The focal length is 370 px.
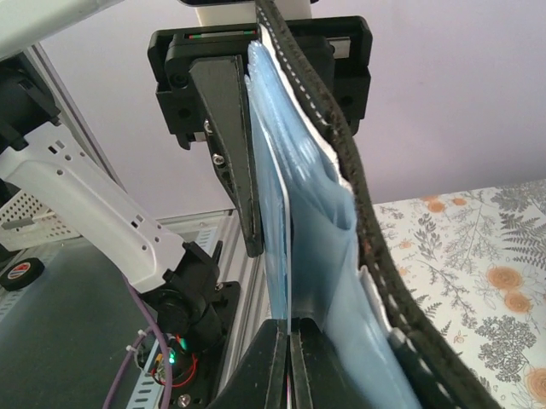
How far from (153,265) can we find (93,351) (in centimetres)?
26.3

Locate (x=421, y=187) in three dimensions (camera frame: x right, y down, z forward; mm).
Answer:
(280, -33, 678)

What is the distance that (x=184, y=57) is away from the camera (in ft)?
0.506

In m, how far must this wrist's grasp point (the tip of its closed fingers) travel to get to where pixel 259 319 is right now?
0.447

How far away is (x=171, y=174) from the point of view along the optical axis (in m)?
0.740

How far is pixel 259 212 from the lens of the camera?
0.127 metres

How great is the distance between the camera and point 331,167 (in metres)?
0.075

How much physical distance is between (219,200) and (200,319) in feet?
1.145

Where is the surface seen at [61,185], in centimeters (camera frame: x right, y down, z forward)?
(-20.1, -1.8, 35.5)

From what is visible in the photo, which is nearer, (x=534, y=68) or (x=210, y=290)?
(x=210, y=290)

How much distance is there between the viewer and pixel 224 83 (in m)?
0.145

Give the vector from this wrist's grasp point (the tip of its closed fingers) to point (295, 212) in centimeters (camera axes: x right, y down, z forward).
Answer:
(0.0, -3.3, -0.7)

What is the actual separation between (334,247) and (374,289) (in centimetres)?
1.4

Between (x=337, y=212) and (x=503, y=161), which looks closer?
(x=337, y=212)

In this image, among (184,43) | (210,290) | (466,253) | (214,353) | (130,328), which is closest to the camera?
(184,43)

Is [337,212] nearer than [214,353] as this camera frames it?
Yes

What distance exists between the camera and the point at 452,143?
62.1 centimetres

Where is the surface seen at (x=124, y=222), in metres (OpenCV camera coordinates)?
(-0.154, 0.019, 0.387)

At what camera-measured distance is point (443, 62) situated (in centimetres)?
54.9

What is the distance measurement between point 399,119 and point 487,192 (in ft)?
0.644

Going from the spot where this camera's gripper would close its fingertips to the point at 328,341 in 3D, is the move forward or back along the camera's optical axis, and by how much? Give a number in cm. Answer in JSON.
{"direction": "back", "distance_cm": 1.8}

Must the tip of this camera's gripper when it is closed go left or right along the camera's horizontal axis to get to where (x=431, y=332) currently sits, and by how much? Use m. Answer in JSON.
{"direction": "right", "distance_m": 0.019}

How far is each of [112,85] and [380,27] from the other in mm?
454

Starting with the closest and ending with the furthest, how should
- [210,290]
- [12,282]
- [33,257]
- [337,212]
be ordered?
[337,212] → [210,290] → [12,282] → [33,257]

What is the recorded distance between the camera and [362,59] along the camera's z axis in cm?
17.2

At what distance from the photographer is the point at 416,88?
576 millimetres

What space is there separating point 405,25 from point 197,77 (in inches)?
19.20
